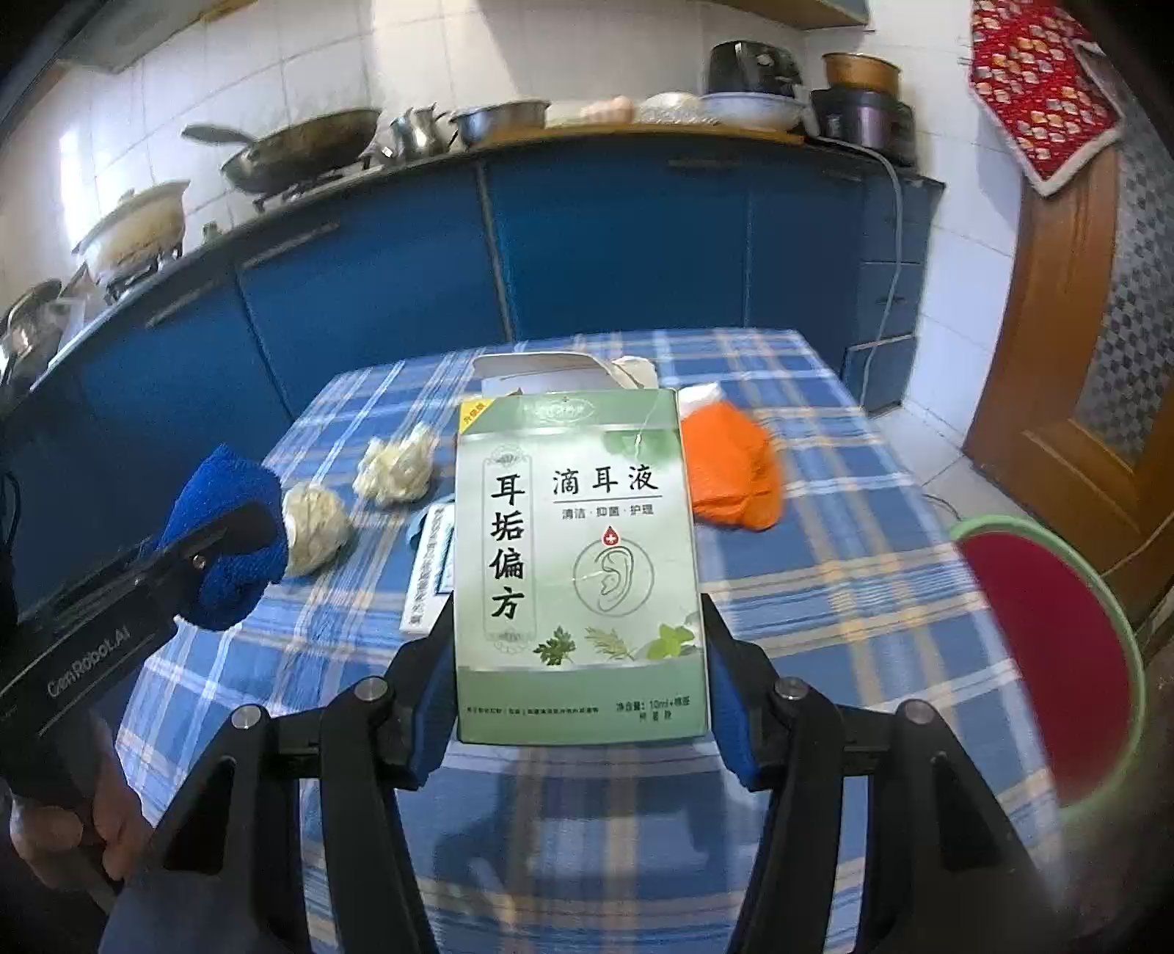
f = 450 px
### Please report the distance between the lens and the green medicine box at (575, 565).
9.5 cm.

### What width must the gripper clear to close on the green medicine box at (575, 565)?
5.3 cm.

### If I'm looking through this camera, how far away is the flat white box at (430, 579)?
22.4 cm.

